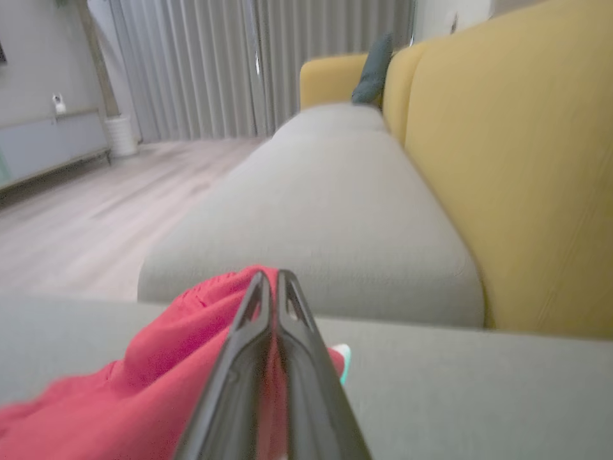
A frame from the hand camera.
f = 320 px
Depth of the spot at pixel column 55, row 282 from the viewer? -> 105.1 cm
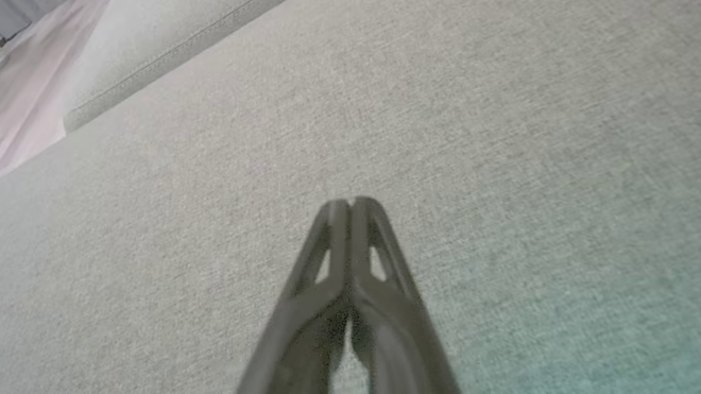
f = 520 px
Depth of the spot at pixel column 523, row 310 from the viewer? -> 14.1 cm
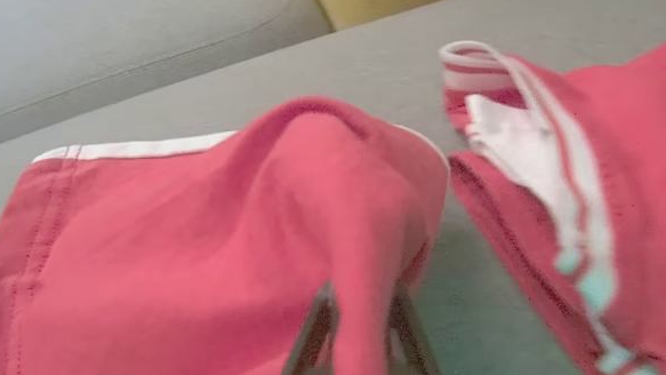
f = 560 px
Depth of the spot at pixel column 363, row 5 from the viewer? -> 56.3 cm
